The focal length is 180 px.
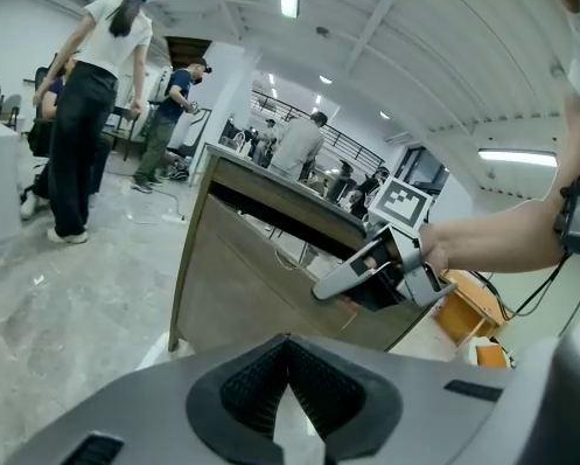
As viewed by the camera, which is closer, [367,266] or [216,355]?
[216,355]

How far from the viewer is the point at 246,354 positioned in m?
0.07

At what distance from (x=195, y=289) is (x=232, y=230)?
0.709ft

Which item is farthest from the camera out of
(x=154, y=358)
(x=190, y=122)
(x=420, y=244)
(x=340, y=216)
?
(x=190, y=122)

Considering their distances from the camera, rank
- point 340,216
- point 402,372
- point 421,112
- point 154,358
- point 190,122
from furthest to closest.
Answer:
point 190,122 → point 421,112 → point 154,358 → point 340,216 → point 402,372

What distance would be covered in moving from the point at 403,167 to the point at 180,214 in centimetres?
725.1

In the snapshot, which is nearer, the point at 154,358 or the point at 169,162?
the point at 154,358

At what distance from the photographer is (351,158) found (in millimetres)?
6274

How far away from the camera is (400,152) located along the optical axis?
582.6 cm

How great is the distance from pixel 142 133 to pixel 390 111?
14.412 feet

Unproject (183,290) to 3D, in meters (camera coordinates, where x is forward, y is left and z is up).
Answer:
(0.448, 0.307, -0.164)

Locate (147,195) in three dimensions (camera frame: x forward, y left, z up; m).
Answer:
(1.623, 1.554, 0.434)

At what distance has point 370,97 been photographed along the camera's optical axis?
99.19 inches

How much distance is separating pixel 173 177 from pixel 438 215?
231.67 inches

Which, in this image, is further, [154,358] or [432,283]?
[154,358]

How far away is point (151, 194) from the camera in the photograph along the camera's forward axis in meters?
1.69

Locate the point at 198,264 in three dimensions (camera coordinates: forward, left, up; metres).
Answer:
(0.403, 0.225, -0.077)

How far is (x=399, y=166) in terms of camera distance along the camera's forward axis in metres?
5.97

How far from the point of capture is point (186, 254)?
1.350 feet

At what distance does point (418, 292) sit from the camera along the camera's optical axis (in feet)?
0.60

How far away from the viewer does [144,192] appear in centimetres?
164.4

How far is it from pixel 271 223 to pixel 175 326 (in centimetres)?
49.7

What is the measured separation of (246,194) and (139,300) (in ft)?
2.66
